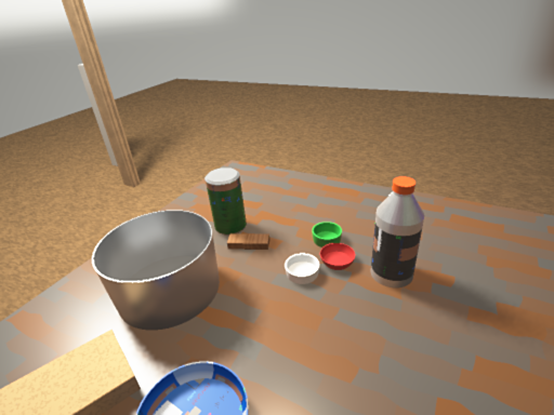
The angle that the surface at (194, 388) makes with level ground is 0°.
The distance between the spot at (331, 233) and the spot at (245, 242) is 17 cm.
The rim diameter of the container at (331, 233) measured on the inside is 5 cm.
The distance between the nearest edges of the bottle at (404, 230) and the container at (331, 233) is 8 cm.
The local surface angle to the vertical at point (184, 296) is 3°.
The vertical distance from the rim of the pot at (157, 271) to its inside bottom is 10 cm.
